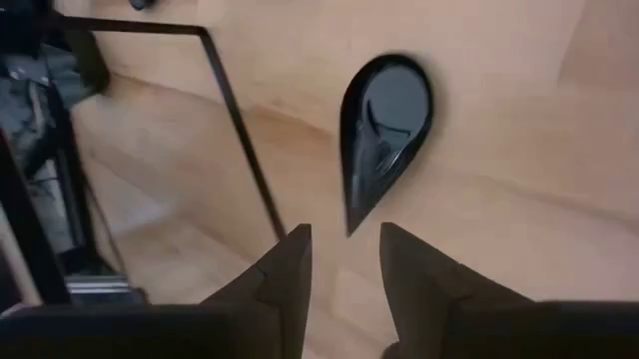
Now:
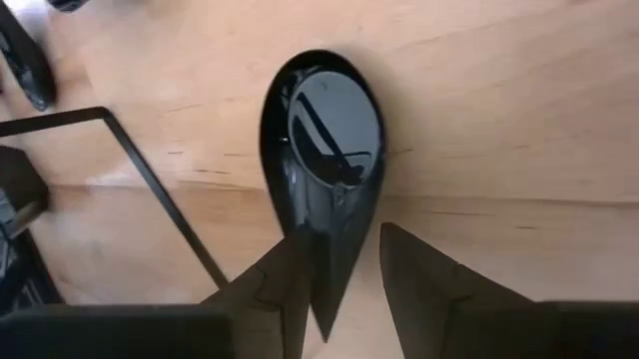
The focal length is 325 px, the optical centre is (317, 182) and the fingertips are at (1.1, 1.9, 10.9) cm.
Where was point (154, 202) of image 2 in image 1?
[224, 116]
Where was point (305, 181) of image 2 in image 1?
[364, 141]
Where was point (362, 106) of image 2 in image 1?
[423, 99]
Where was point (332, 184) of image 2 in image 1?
[382, 146]
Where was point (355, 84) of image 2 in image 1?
[423, 83]
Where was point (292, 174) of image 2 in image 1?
[359, 134]
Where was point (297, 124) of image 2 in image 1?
[369, 102]
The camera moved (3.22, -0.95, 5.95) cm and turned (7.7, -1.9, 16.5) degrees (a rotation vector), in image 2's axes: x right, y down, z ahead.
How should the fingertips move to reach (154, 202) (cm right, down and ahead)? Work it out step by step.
In image 1: (224, 116)
Lens distortion: small
With the camera's turn undone = (224, 116) rotated by (-7.7, 1.9, -16.5) degrees = (228, 187)
Parallax in x = 228 - 154 = 74 px
Pixels from centre = 228 - 317 = -89 px
Depth = (focal length * move right - pixels from centre * move ahead) / parallax = (325 * 3.22 - (-89) * 5.95) / 74 = (1046.5 - (-529.55)) / 74 = 1576.05 / 74 = 21.3 cm
Right of the camera = (x - centre x) * depth / focal length = (154 - 317) * 21.3 / 325 = -10.7 cm
Down from the camera = (y - centre y) * depth / focal length = (202 - 182) * 21.3 / 325 = 1.3 cm
Offset = (right, down, depth) - fingertips = (-10.7, 1.3, 21.3) - (1.1, 1.9, 10.9) = (-11.8, -0.6, 10.4) cm
Between the fingers? no
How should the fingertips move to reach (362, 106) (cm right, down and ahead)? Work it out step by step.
In image 1: (423, 99)
Lens distortion: small
With the camera's turn undone = (423, 99) rotated by (-7.7, 1.9, -16.5) degrees = (410, 116)
Parallax in x = 410 - 362 = 48 px
Pixels from centre = 410 - 317 = 93 px
Depth = (focal length * move right - pixels from centre * move ahead) / parallax = (325 * 3.22 - 93 * 5.95) / 48 = (1046.5 - 553.35) / 48 = 493.15 / 48 = 10.3 cm
Right of the camera = (x - centre x) * depth / focal length = (362 - 317) * 10.3 / 325 = 1.4 cm
Down from the camera = (y - centre y) * depth / focal length = (106 - 182) * 10.3 / 325 = -2.4 cm
Offset = (right, down, depth) - fingertips = (1.4, -2.4, 10.3) - (1.1, 1.9, 10.9) = (0.3, -4.3, -0.6) cm
Between the fingers? no
